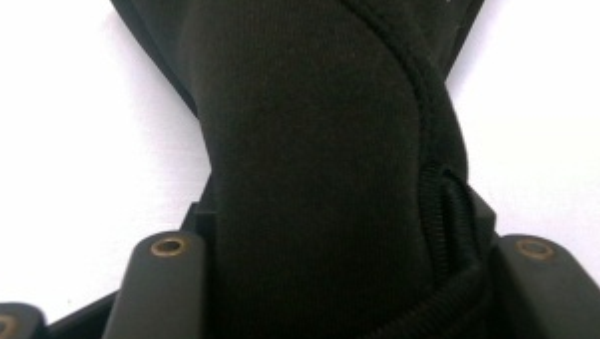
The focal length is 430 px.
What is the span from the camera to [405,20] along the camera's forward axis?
8.3cm

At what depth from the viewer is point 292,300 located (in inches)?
2.82

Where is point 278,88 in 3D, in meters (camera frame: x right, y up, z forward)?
(-0.004, 0.014, 0.077)

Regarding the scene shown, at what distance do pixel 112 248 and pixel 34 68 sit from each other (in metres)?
0.068

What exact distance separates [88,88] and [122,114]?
1.5cm

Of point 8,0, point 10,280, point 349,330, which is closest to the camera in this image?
point 349,330

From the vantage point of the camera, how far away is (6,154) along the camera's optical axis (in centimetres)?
13.6

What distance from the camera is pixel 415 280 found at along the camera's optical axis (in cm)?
7.2

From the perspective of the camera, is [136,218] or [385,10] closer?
[385,10]

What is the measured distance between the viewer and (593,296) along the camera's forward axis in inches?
2.55

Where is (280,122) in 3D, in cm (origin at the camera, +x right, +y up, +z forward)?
(-0.3, 0.8, 7.6)

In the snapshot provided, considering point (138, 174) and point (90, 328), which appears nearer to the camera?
point (90, 328)

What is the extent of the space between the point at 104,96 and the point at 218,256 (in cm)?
9.2

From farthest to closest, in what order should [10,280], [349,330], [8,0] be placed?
[8,0] → [10,280] → [349,330]

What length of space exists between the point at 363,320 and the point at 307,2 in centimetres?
5.7

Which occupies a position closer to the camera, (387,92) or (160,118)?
(387,92)

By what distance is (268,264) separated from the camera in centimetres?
7.3

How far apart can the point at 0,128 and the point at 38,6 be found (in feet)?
0.151

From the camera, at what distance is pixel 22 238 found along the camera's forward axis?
129mm

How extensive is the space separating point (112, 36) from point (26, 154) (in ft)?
0.159

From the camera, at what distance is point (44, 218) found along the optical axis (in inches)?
5.15

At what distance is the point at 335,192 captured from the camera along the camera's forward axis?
73mm

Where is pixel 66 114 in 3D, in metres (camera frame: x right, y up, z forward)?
(-0.076, 0.018, 0.141)
